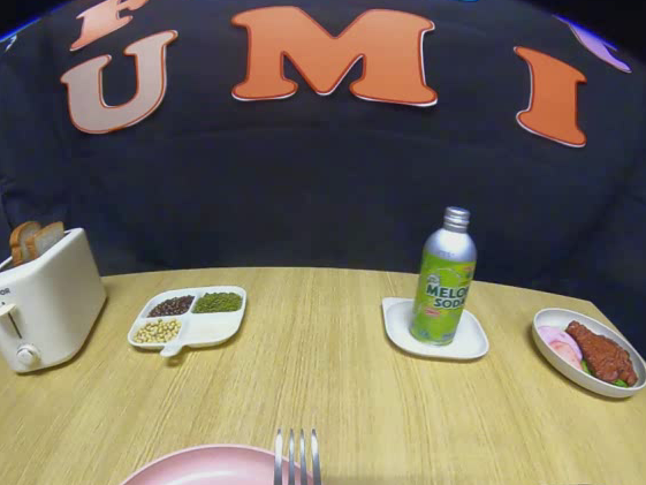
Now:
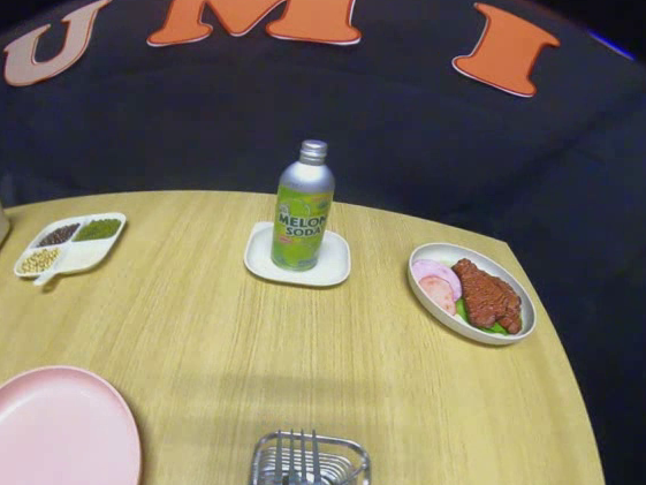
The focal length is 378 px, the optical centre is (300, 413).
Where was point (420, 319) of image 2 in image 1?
[556, 382]
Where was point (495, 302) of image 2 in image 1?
[613, 358]
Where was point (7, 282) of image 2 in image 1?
[119, 353]
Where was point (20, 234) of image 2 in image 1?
[122, 303]
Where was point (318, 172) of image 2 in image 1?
[463, 239]
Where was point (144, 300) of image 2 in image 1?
[296, 376]
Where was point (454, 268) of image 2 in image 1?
[568, 331]
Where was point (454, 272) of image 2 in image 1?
[569, 335]
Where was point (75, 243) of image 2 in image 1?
[195, 315]
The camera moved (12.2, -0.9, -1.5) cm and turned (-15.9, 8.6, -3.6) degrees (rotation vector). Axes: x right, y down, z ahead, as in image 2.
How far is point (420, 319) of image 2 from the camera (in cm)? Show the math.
In image 1: (556, 382)
Lens distortion: too large to triangulate
Depth by eye ≈ 42.7 cm
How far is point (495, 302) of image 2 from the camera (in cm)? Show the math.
In image 1: (613, 358)
Lens distortion: too large to triangulate
Depth by eye ≈ 42.3 cm
